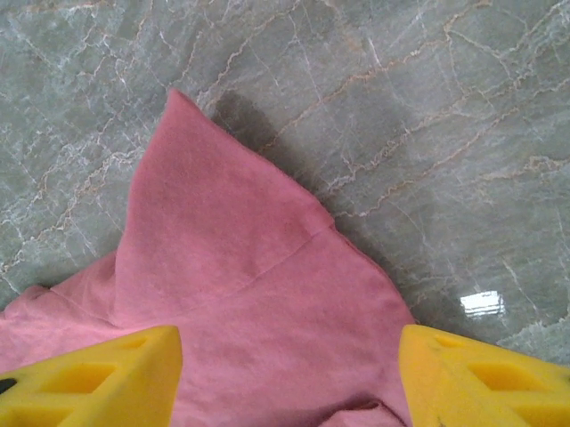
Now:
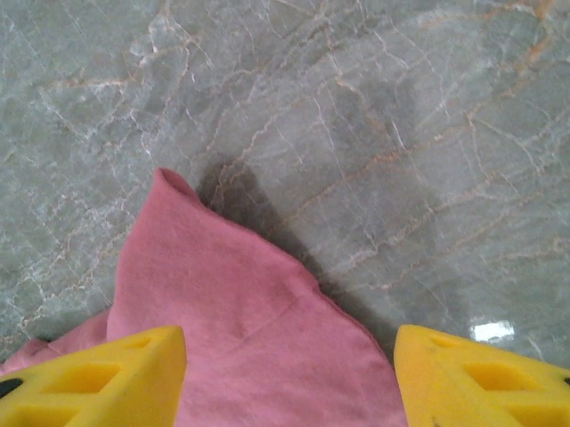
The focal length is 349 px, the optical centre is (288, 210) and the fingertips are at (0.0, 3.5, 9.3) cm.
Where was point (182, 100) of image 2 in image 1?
[155, 23]
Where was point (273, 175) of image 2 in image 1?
[250, 100]
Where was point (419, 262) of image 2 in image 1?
[397, 187]
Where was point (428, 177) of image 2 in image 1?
[405, 96]
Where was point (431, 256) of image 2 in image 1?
[408, 180]
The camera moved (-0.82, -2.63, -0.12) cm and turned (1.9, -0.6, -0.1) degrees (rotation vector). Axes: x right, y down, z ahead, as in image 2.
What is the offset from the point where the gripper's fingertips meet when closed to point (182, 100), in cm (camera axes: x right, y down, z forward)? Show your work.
Match in image 1: (155, 23)
Lens distortion: small
With the camera's turn undone = (155, 23) rotated by (-1.9, 0.6, 0.1) degrees = (162, 38)
Parallax in y = 38 - 100 = -62 px
Pixels from centre = 38 - 210 = -172 px
Depth = (focal length × move down - pixels from centre × move ahead) / parallax = (349 × (-2.63) - (-172) × (-0.12)) / (-62) = (-917.87 - 20.64) / (-62) = -938.51 / (-62) = 15.1 cm
Right of the camera = (x - centre x) × depth / focal length = (182 - 288) × 15.1 / 349 = -4.6 cm
Down from the camera = (y - centre y) × depth / focal length = (100 - 210) × 15.1 / 349 = -4.8 cm
From the fingertips = (right, down, depth) - fingertips = (-4.6, -4.8, 15.1) - (0.0, 3.5, 9.3) = (-4.6, -8.3, 5.8) cm
Between the fingers? no
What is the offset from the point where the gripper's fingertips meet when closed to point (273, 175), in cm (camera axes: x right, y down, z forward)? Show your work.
Match in image 1: (250, 100)
Lens distortion: small
With the camera's turn undone = (250, 100) rotated by (-1.9, 0.6, 0.1) degrees = (254, 113)
Parallax in y = 113 - 175 = -62 px
Pixels from centre = 113 - 210 = -97 px
Depth = (focal length × move down - pixels from centre × move ahead) / parallax = (349 × (-2.63) - (-97) × (-0.12)) / (-62) = (-917.87 - 11.64) / (-62) = -929.51 / (-62) = 15.0 cm
Right of the camera = (x - centre x) × depth / focal length = (273 - 288) × 15.0 / 349 = -0.6 cm
Down from the camera = (y - centre y) × depth / focal length = (175 - 210) × 15.0 / 349 = -1.5 cm
From the fingertips = (right, down, depth) - fingertips = (-0.6, -1.5, 15.0) - (0.0, 3.5, 9.3) = (-0.6, -5.0, 5.7) cm
Between the fingers? no
